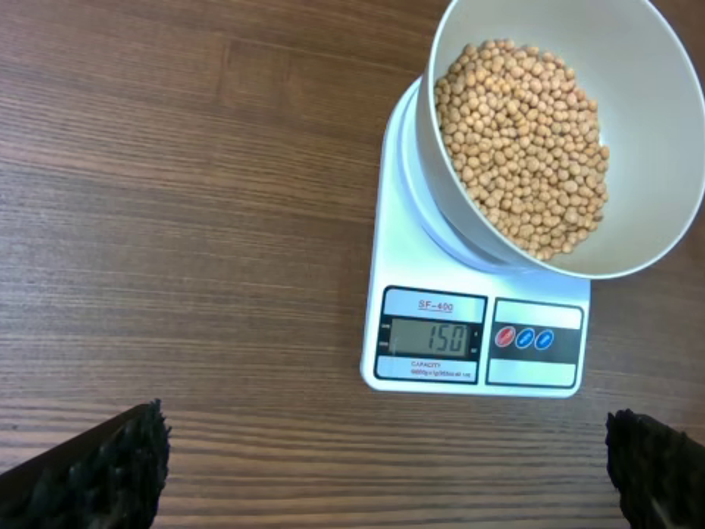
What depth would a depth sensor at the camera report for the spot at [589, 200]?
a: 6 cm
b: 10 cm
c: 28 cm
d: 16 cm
c
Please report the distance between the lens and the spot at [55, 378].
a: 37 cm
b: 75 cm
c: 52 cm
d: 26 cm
d
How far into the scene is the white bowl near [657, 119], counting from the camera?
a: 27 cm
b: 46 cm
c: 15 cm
a
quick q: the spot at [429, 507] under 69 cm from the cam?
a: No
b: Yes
b
